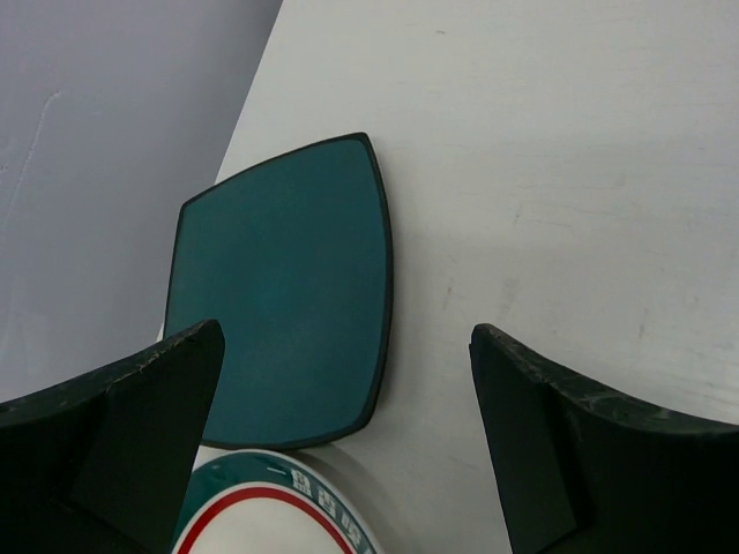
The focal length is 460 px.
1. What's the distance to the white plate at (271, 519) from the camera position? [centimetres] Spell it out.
Twenty-five centimetres.
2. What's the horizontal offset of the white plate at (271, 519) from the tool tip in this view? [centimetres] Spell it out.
Four centimetres to the left.
